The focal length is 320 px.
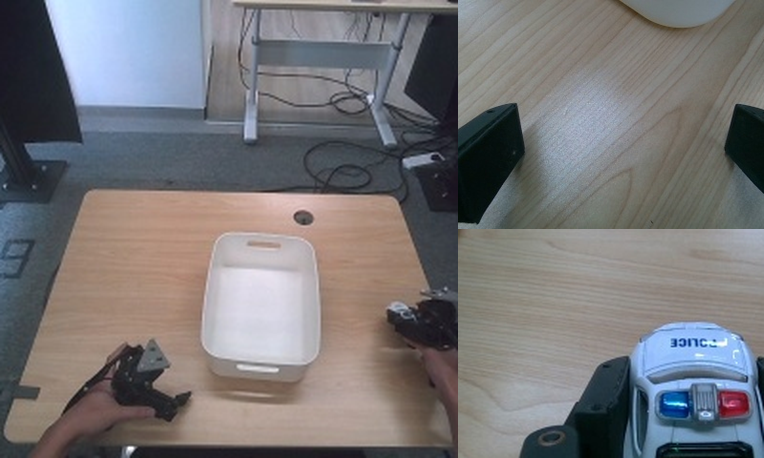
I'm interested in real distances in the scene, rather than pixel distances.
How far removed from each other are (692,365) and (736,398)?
0.53 inches

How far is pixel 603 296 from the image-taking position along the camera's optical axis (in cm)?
18.1

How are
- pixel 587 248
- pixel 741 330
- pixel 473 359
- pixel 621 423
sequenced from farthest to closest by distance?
pixel 587 248, pixel 473 359, pixel 741 330, pixel 621 423

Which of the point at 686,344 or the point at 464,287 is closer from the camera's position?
the point at 686,344

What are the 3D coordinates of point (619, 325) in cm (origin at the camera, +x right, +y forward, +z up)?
(0.5, 16.8, 0.9)

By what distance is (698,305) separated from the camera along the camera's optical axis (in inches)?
6.42

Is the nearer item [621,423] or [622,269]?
[621,423]

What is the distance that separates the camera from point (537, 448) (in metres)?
0.066

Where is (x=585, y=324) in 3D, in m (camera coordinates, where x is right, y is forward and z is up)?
(-0.012, 0.173, 0.010)

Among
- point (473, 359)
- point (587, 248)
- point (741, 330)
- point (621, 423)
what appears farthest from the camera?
point (587, 248)

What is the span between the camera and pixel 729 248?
0.179 meters

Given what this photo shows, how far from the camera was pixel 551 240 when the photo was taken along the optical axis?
0.713ft

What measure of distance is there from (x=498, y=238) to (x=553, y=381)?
0.120 meters

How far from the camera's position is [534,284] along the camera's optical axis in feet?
0.651

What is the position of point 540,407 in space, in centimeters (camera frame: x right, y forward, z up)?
(-3.2, 15.3, -2.9)

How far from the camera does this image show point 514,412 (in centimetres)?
15.5

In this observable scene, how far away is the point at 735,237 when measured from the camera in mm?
183

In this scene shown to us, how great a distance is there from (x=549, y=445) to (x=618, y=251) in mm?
152

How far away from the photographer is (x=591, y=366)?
0.158 metres

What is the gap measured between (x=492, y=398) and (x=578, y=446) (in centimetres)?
10.8

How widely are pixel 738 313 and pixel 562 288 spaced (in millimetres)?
99

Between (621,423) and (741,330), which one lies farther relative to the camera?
(741,330)
